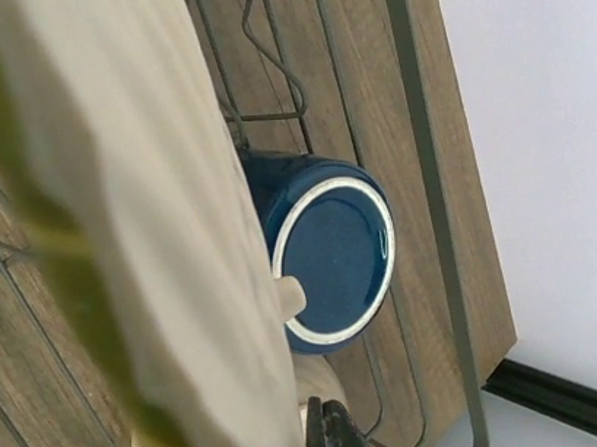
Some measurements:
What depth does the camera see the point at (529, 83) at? 0.41 m
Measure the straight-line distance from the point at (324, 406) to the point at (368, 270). 0.16 m
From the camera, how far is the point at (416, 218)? 0.44 m
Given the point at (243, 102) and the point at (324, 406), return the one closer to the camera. The point at (324, 406)
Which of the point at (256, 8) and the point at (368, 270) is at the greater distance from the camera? The point at (256, 8)
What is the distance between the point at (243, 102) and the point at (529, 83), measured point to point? 0.22 m
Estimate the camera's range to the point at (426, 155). 0.26 m
